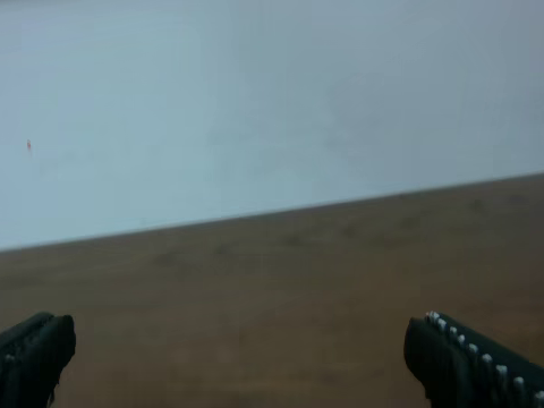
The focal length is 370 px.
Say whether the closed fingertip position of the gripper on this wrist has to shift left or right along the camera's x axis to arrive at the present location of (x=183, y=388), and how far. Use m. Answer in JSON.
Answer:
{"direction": "left", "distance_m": 0.075}

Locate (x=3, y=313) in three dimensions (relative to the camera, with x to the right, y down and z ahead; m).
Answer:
(-0.332, 0.136, 0.426)

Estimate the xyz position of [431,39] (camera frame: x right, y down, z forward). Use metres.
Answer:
(0.252, -0.262, 0.604)

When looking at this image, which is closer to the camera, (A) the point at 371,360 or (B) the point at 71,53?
(A) the point at 371,360

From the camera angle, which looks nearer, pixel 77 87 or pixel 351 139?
pixel 77 87

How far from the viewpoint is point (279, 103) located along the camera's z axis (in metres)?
0.578

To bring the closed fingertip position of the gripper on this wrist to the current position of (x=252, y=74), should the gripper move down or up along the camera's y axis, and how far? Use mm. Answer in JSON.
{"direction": "up", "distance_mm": 228}

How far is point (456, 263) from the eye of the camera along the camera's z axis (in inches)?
20.14

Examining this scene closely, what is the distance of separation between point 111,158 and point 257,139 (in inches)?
9.00

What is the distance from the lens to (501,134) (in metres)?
0.708

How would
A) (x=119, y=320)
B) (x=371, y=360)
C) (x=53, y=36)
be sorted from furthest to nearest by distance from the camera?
(x=53, y=36) → (x=119, y=320) → (x=371, y=360)

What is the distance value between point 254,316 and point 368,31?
453 millimetres

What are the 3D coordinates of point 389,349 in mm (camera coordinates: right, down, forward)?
(117, 147, 380)

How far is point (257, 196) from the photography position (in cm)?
63.2

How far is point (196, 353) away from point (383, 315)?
21.0 cm

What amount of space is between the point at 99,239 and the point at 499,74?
2.394ft

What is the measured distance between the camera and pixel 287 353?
14.77 inches

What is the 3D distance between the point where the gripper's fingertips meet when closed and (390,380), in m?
0.308

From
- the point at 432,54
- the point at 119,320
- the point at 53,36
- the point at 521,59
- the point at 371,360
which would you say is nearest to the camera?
the point at 371,360

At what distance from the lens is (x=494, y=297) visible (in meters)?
0.450

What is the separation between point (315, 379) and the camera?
1.142 ft

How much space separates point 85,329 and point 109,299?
0.052 metres

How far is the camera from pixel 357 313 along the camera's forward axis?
0.426m

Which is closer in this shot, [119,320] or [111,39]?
[119,320]

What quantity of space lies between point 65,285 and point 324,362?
1.155 feet

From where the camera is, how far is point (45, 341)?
0.274 feet

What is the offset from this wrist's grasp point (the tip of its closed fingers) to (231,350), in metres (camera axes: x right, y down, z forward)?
(-0.033, 0.118, 0.283)
